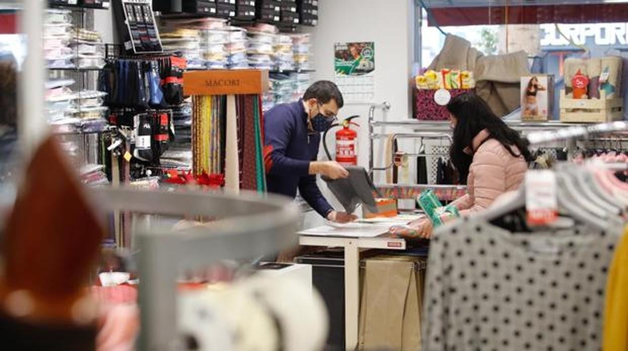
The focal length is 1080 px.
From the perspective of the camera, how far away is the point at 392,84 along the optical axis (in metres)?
10.2

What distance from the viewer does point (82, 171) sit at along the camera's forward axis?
6.59 meters

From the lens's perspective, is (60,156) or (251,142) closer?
(60,156)

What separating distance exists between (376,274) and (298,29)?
4592 mm

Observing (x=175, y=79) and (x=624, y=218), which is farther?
(x=175, y=79)

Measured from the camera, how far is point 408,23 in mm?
10133

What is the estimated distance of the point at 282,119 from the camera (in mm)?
6582

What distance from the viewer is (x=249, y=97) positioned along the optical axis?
5.14m

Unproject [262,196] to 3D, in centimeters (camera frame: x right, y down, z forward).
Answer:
(-23, 9, 483)

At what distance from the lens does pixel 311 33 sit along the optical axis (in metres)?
10.5

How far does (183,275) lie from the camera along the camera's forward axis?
3.72m

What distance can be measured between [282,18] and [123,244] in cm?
354

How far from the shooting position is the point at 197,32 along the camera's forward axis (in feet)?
26.2

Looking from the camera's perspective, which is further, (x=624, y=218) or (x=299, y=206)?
(x=299, y=206)

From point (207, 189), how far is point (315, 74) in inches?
234

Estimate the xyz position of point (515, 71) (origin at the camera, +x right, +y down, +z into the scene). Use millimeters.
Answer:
(1730, -894, 9320)

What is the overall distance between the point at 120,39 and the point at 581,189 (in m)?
5.24

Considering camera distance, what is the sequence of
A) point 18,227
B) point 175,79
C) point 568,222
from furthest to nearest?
1. point 175,79
2. point 568,222
3. point 18,227

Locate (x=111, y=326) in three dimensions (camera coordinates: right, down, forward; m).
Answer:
(-0.34, 0.25, 1.83)

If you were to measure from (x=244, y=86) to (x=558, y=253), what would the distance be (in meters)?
2.67

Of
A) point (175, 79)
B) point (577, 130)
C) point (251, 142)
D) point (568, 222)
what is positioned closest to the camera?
point (568, 222)

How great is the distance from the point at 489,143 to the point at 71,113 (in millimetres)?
2523

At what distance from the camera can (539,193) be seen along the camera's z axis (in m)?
2.55
